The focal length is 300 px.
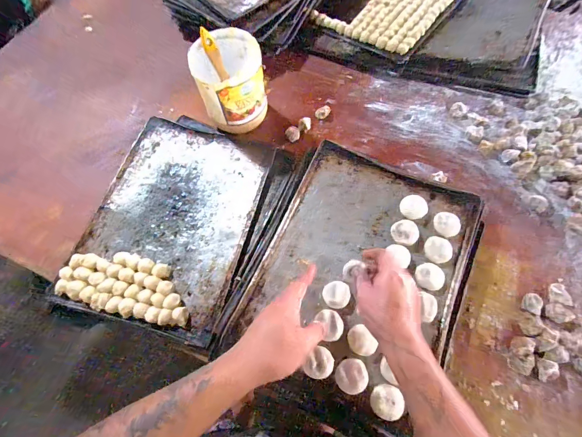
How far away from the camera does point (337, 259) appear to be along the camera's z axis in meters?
0.527

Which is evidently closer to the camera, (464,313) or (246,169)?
(464,313)

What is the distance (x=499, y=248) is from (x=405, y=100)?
1.356ft

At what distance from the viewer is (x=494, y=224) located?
0.621m

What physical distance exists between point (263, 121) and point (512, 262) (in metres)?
0.609

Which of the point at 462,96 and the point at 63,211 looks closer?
the point at 63,211

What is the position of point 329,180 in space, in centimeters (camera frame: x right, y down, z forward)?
(7.6, -7.5, 59.3)

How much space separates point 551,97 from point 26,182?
3.951 feet

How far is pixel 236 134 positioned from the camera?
2.404ft

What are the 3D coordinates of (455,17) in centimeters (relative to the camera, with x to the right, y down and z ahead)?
(43.7, -53.3, 80.1)

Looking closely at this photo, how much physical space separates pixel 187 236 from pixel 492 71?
821mm

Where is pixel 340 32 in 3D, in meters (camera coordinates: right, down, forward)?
(0.138, -0.521, 0.846)

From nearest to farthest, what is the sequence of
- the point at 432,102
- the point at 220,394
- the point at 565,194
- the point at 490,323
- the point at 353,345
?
the point at 220,394 → the point at 353,345 → the point at 490,323 → the point at 565,194 → the point at 432,102

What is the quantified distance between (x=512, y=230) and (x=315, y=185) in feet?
1.325

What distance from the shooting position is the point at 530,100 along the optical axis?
0.735 meters

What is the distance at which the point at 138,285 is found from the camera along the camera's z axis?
0.569 m

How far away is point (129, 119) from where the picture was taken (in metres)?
0.756

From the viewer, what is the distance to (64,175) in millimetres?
675

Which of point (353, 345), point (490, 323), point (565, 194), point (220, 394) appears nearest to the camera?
point (220, 394)

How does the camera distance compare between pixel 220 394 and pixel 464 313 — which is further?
pixel 464 313

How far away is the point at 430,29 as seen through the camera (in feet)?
2.633

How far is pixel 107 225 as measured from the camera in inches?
24.78

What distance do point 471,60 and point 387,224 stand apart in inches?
20.54
